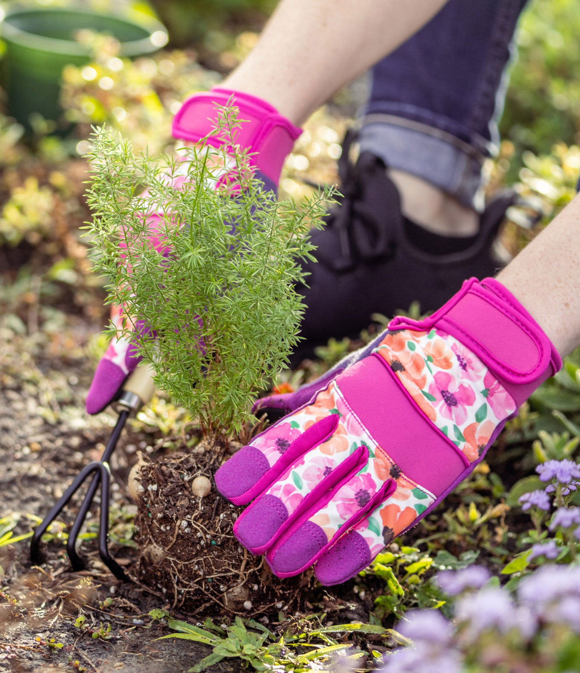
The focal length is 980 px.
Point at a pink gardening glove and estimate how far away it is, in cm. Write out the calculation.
Location: (388, 434)
Edges: (251, 550), (528, 315)
Apparent size = √((528 - 251)² + (550 - 315)²) = 363 px
Real size ≈ 22.5 cm
Distance from the camera = focal length · real size / apparent size = 980 · 22.5 / 363 = 60.7 cm
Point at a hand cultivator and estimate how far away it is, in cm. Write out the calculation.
Location: (101, 476)
Edges: (73, 568), (143, 365)
Apparent size = √((143 - 73)² + (568 - 365)²) = 215 px
Real size ≈ 14.2 cm
Distance from the camera = focal length · real size / apparent size = 980 · 14.2 / 215 = 64.7 cm
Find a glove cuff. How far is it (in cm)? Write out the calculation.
Location: (495, 334)
Edges: (446, 302), (553, 373)
Apparent size = √((553 - 446)² + (373 - 302)²) = 128 px
Real size ≈ 8.1 cm
Distance from the camera = focal length · real size / apparent size = 980 · 8.1 / 128 = 62.0 cm
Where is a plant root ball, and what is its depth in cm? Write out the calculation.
Location: (203, 546)
Edges: (141, 466), (276, 618)
Apparent size = √((276 - 141)² + (618 - 466)²) = 203 px
Real size ≈ 12.6 cm
Distance from the camera = focal length · real size / apparent size = 980 · 12.6 / 203 = 60.8 cm
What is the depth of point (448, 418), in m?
0.61
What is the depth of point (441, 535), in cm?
71.0
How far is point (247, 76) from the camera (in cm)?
73.2
